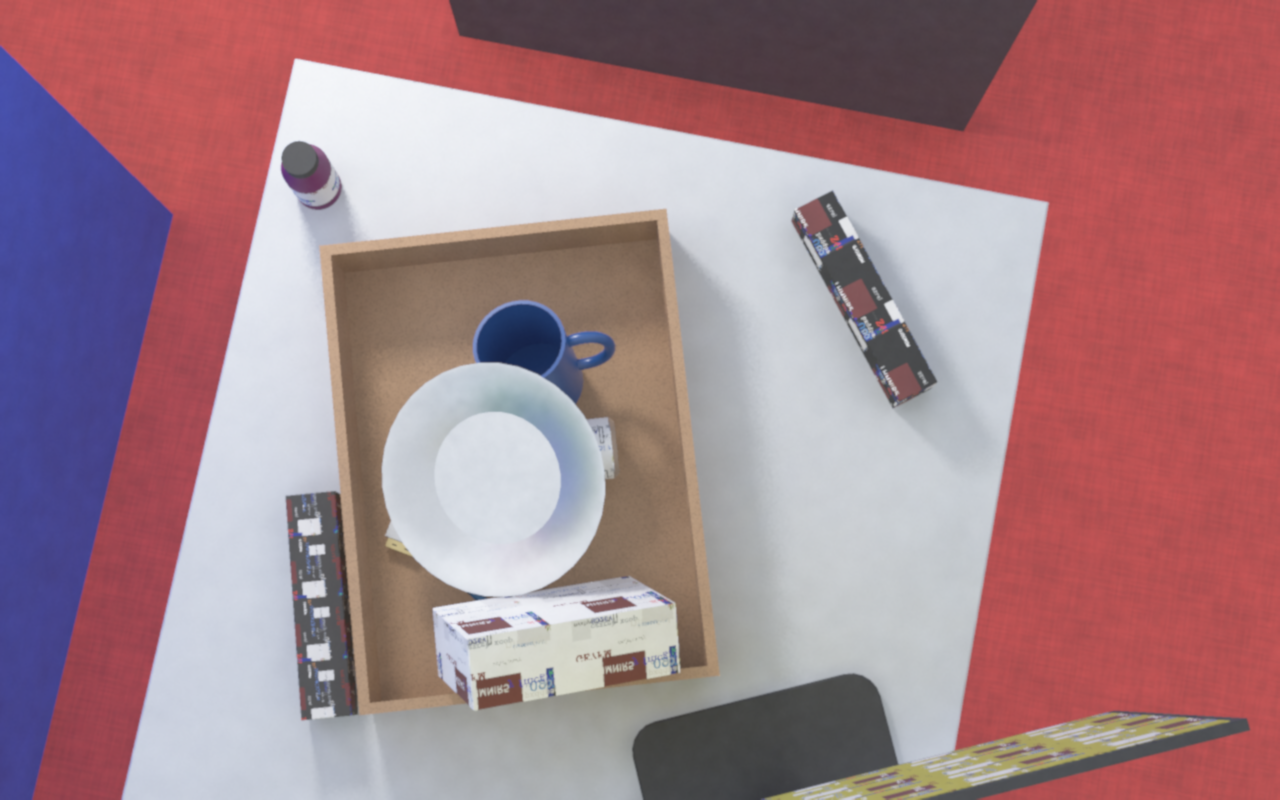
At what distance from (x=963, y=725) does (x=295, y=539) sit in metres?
1.19

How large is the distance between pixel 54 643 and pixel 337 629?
1.00 metres

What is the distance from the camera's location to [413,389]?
1.69 m

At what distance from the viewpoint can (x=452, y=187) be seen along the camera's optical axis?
171.5 cm

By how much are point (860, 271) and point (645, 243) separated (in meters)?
0.20

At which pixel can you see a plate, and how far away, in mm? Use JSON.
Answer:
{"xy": [493, 479], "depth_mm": 1601}

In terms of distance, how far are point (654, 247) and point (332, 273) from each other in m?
0.29

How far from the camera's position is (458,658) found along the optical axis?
1.52 meters

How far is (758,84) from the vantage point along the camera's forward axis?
2.61 m

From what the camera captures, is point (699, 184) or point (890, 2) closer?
point (699, 184)

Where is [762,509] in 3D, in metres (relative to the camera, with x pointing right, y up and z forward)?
(0.108, -0.096, 1.670)

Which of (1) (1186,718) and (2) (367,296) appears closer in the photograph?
(1) (1186,718)

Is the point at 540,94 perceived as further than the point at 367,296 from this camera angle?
Yes

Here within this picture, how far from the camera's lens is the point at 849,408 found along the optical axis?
66.27 inches

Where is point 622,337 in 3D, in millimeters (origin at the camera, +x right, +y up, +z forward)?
(-16, 56, 1691)

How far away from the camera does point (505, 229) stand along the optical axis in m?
1.63

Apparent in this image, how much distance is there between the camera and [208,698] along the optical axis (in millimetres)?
1649

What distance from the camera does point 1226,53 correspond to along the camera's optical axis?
2.65 metres

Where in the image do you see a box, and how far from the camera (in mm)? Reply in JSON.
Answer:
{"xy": [555, 641], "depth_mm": 1511}
